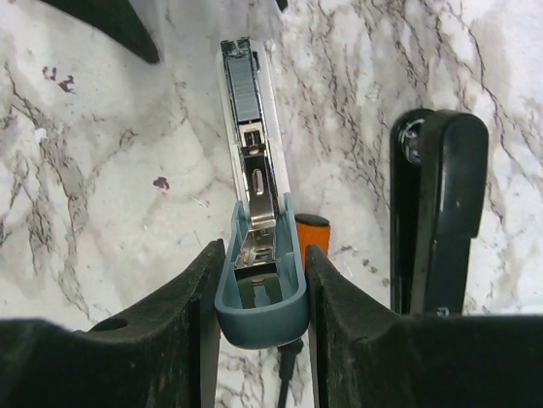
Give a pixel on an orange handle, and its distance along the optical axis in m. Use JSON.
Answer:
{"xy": [311, 227], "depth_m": 0.213}

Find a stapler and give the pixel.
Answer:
(260,302)

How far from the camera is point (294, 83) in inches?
9.05

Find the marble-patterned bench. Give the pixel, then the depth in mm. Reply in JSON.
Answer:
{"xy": [88, 161], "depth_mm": 232}

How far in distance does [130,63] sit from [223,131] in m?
0.067

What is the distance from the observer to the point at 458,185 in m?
0.184

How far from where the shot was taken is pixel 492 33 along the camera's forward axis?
0.229 m

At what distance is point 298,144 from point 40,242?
0.558 feet

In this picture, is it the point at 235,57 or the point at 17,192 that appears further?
the point at 17,192

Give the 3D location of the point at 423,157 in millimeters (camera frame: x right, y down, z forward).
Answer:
(80, -24, 197)

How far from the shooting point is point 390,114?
0.233 meters

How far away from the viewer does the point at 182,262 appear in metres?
0.241

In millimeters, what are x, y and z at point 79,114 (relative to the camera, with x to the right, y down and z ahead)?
(-114, -54, 229)

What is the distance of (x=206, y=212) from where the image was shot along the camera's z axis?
0.238 m

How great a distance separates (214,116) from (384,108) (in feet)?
0.343

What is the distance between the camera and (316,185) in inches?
9.35

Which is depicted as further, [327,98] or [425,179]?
[327,98]

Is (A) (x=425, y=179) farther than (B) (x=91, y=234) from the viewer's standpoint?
No

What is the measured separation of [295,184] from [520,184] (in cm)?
14.7

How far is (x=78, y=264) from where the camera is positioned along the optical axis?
0.239 m
